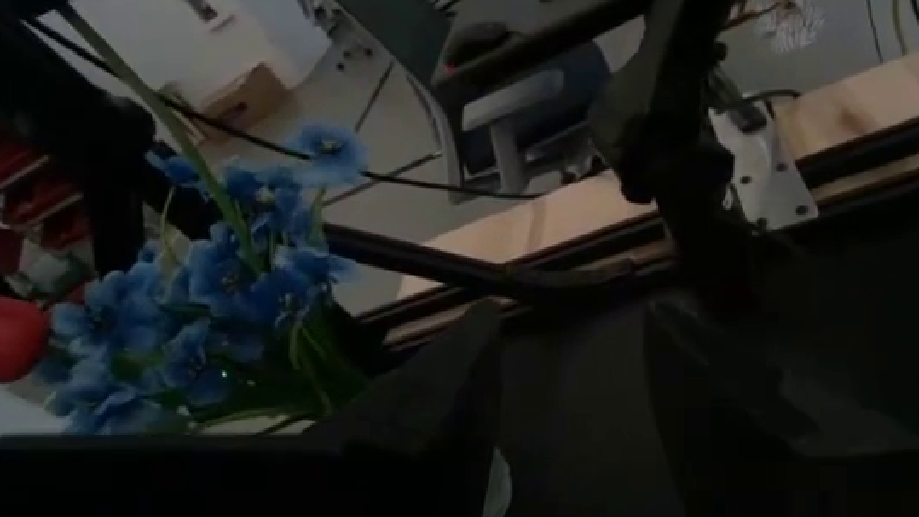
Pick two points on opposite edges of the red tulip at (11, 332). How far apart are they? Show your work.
True span: about 3.1 cm
Endpoints: (11, 299), (11, 381)
Apparent span = 381 - 299 = 82 px
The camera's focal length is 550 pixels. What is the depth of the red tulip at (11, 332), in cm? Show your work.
Depth = focal length * true span / apparent span = 550 * 3.1 / 82 = 20.8 cm
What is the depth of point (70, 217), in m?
3.80
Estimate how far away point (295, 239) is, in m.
0.27
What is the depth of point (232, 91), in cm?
482.9
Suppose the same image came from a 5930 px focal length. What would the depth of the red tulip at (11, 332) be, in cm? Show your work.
Depth = focal length * true span / apparent span = 5930 * 3.1 / 82 = 224.2 cm
